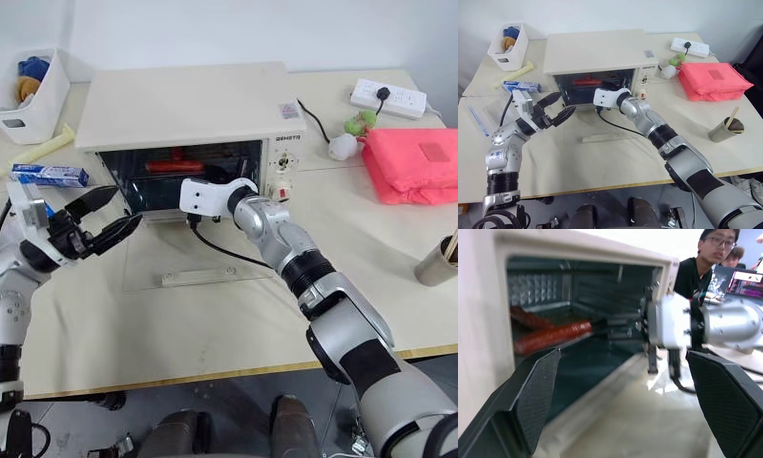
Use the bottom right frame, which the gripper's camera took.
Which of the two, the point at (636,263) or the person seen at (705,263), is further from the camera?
the person seen at (705,263)
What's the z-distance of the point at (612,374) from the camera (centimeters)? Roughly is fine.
31 cm
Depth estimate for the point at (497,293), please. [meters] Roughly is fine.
0.10 m
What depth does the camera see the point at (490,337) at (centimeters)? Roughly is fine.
11 cm
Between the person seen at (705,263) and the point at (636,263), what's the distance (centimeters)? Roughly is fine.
98 cm
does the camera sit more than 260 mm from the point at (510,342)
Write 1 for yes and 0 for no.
0
